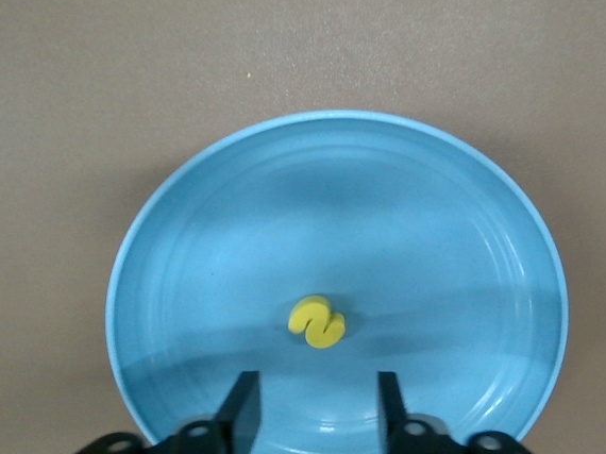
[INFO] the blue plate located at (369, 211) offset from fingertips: Right by 2.2 cm; up by 7.2 cm; forward by 2.3 cm.
